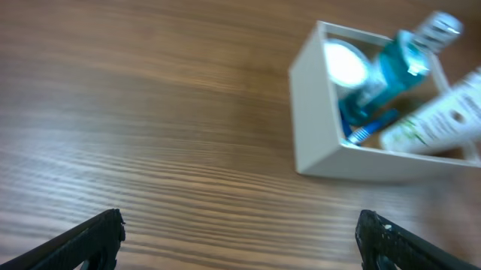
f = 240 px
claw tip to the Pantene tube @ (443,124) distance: 30.0 cm
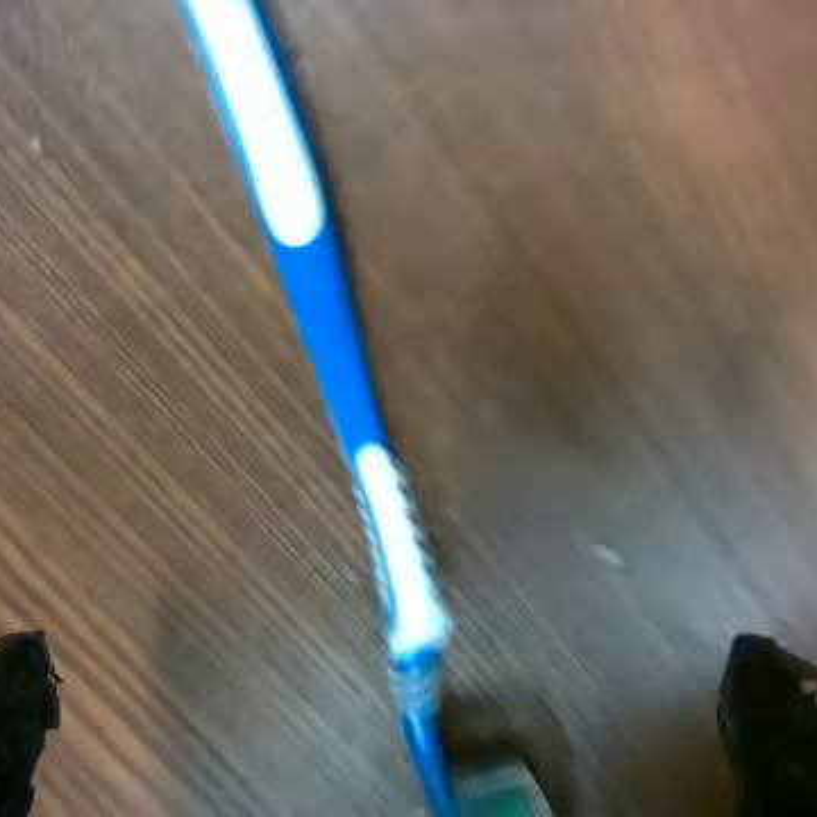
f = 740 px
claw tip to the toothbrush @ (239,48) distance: 8.3 cm
